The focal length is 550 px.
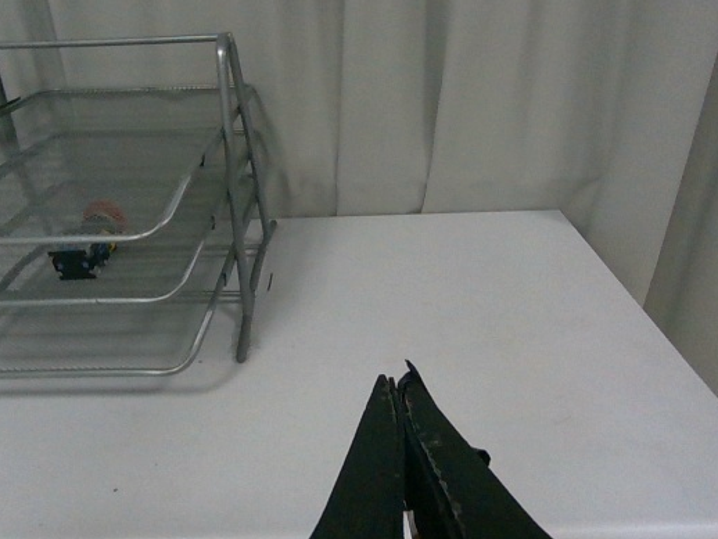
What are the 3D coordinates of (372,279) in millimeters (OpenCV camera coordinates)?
(14, 11, 632)

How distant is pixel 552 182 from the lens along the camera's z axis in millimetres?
740

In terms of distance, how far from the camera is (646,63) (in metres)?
0.624

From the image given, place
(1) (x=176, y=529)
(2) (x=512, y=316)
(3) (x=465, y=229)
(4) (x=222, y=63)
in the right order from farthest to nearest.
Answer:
1. (3) (x=465, y=229)
2. (2) (x=512, y=316)
3. (4) (x=222, y=63)
4. (1) (x=176, y=529)

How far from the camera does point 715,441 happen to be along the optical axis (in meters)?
0.437

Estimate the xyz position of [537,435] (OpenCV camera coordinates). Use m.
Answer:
(0.139, 0.130, 0.440)

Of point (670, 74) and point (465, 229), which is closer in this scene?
point (670, 74)

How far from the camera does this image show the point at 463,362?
512mm

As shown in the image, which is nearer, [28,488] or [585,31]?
[28,488]

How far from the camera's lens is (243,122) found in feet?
1.887

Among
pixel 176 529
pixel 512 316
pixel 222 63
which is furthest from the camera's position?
pixel 512 316

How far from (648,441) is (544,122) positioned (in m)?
0.399

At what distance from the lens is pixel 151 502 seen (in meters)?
0.382

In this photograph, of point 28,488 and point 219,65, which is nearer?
point 28,488

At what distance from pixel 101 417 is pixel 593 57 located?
2.107 feet

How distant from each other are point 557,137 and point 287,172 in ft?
1.126

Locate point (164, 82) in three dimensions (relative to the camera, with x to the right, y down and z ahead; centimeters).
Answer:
(-22.7, -21.8, 62.5)

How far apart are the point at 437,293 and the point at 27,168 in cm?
47.7

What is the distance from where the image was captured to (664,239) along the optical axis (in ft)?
2.313

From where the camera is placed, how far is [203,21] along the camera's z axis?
600 mm

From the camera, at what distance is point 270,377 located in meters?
0.492

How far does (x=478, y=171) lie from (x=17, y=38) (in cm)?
56.6

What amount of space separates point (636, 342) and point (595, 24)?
1.172 ft
